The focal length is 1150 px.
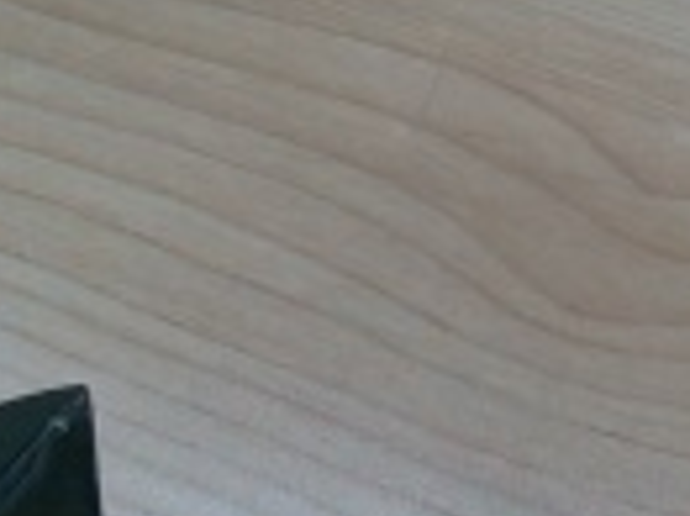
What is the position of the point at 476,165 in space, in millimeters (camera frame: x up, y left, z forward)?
(13, -20, 173)

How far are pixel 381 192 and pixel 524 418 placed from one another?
0.043 meters

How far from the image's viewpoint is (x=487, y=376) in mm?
151

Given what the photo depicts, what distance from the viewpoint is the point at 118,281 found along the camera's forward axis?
16.4cm

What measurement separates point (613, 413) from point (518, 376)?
1.3 centimetres

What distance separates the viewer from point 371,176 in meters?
0.173

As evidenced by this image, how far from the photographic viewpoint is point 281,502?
141 millimetres

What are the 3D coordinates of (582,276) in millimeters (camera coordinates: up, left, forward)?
(-3, -34, 160)

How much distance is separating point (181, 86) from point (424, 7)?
0.042m

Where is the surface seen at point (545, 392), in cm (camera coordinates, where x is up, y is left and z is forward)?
(-1.8, -2.7, 14.9)

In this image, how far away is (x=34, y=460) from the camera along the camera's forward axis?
85mm

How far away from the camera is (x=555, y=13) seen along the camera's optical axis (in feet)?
0.631

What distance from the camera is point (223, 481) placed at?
0.143 m

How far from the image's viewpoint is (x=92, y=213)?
172 mm

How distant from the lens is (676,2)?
0.192 m
